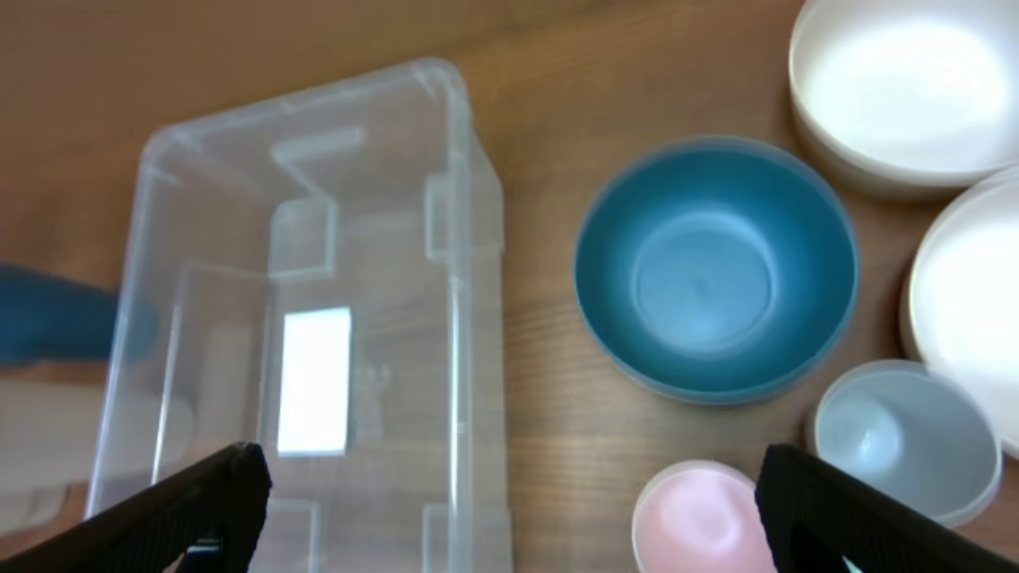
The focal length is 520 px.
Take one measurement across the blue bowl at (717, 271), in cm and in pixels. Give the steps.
Real size ≈ 16.7 cm
Edge pixels: (626, 171), (809, 368)
Size in pixels = √((809 - 626)² + (368 - 171)²) = 269 px
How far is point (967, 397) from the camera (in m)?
0.25
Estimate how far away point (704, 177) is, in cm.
36.3
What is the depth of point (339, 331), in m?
0.47
